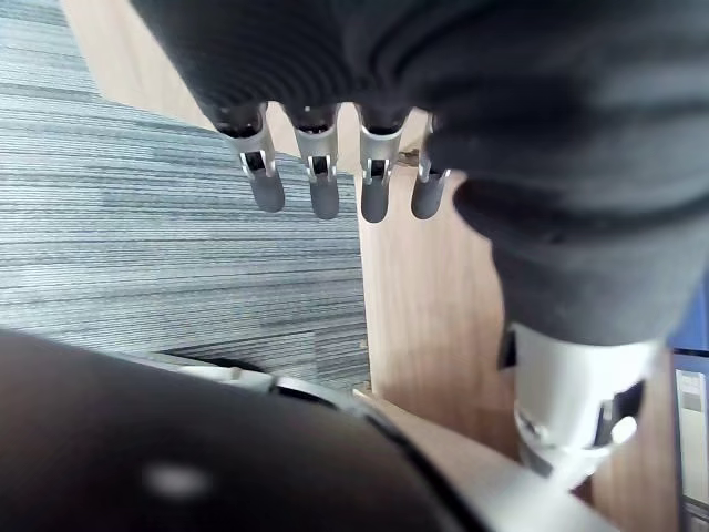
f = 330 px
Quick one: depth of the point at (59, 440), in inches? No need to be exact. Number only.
2
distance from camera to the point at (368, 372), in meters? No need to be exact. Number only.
0.71
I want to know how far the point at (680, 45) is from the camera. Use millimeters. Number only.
32
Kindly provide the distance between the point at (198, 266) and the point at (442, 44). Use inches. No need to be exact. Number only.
24
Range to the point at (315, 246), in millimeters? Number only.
669
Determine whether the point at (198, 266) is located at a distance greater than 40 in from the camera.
no
